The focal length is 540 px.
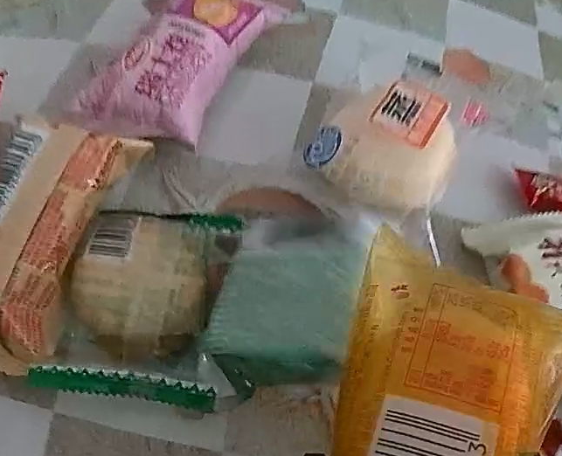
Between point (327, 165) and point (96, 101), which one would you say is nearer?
point (327, 165)

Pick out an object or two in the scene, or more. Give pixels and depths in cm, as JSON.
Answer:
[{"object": "pink packet", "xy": [175, 67], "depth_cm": 22.7}, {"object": "round bun", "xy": [385, 150], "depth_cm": 20.4}, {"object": "orange snack packet", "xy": [446, 412], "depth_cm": 9.7}]

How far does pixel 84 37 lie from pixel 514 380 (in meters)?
0.282

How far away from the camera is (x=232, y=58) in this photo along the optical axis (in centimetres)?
25.0

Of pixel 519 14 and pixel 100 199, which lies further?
pixel 519 14

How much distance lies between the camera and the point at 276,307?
163 mm

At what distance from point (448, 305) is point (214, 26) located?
0.186 metres

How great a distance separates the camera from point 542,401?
0.319 feet

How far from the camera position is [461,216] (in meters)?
0.240

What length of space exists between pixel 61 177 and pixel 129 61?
0.068 m

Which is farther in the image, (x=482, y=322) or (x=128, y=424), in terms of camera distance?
(x=128, y=424)

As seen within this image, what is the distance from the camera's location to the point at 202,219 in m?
0.213

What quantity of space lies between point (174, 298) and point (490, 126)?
19.0 centimetres

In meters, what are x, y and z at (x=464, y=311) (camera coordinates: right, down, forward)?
(0.038, 0.017, 0.106)

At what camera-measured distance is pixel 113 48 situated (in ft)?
0.904

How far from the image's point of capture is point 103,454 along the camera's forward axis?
0.174m

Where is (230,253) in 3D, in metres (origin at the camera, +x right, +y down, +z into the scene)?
(-0.019, 0.009, 0.204)

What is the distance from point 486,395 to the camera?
0.320ft
